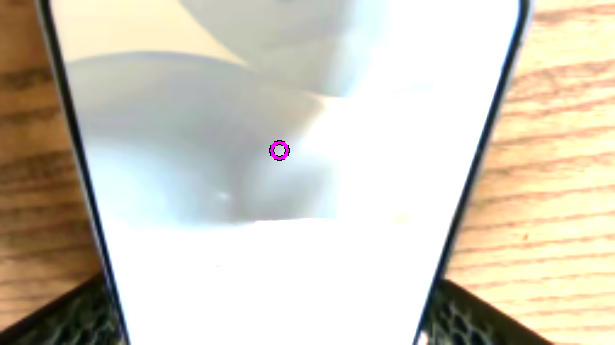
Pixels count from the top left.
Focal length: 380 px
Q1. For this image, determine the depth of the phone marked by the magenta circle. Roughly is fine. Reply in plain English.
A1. 3in, roughly.

